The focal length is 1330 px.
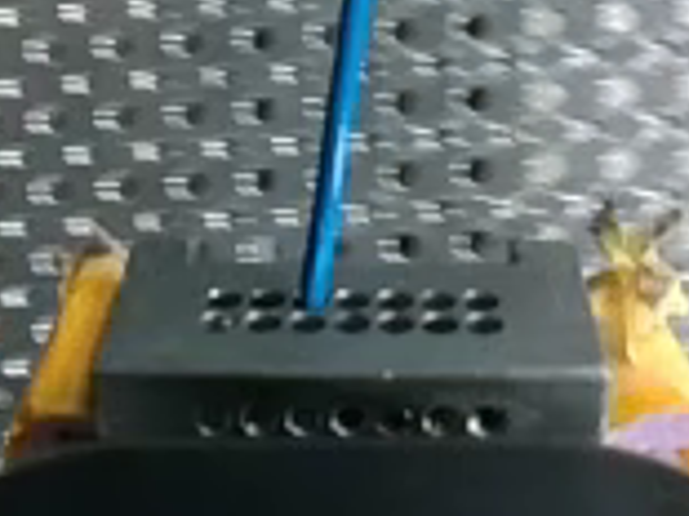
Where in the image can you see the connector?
[331,344]

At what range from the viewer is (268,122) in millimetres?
388

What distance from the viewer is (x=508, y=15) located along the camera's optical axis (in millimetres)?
373

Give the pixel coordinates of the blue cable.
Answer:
(371,6)

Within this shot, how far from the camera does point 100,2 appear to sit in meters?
0.396

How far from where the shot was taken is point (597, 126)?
374mm

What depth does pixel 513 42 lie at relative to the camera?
0.374 metres

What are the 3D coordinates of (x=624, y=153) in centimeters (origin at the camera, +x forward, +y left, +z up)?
(37.3, -7.8, 2.9)

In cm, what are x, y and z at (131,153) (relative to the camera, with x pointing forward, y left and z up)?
(39.6, 6.3, 3.1)

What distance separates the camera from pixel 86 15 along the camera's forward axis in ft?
1.312

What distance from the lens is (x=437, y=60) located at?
1.244ft

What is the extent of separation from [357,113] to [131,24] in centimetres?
7.3

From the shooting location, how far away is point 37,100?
1.305 ft
